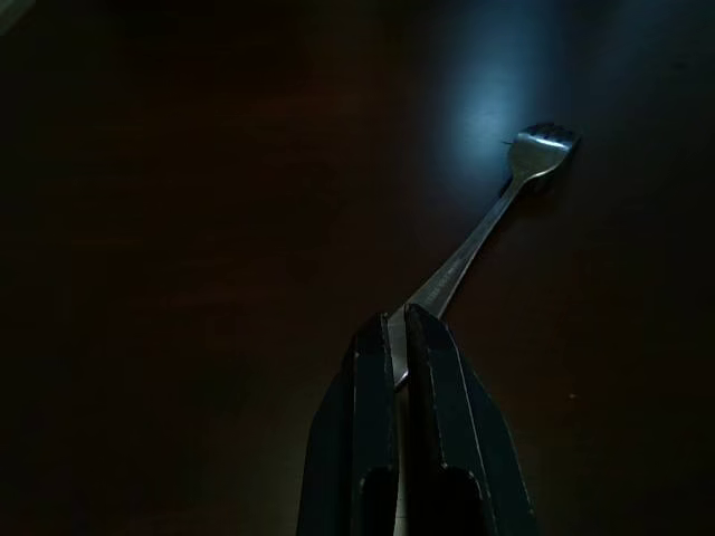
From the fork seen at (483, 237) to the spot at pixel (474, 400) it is 8.1 cm.
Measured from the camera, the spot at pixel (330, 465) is 6.8 cm away.
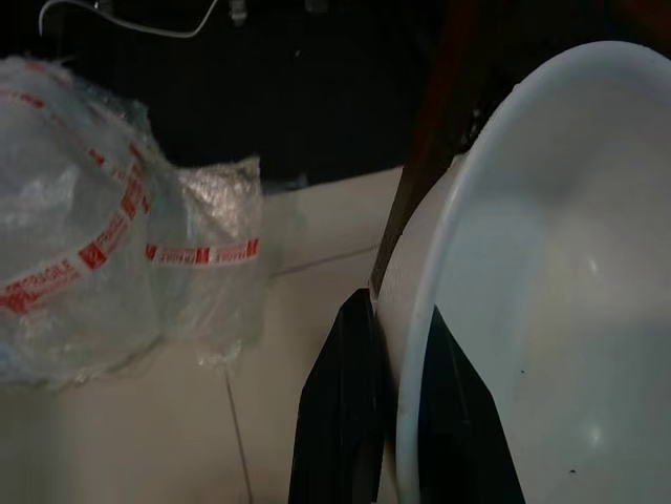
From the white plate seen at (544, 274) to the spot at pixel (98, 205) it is 64.1 cm.
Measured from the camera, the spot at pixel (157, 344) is 76.3 cm away.
